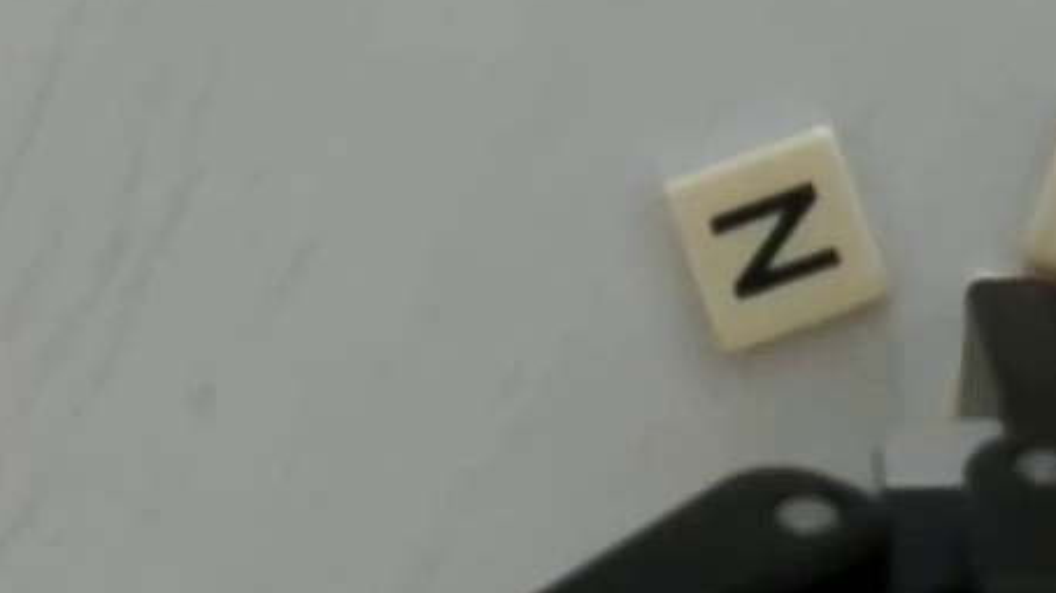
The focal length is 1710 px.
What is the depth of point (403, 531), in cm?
18.1
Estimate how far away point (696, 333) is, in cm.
17.9
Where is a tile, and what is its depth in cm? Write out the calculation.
Pixel: (785, 259)
Opposite edges: (689, 272), (862, 209)
Size in the image = sqrt((862 - 689)^2 + (272 - 209)^2) = 184 px
Actual size: about 1.9 cm
Depth = focal length * actual size / size in the image = 1710 * 1.9 / 184 = 17.7 cm
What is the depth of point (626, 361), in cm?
17.9
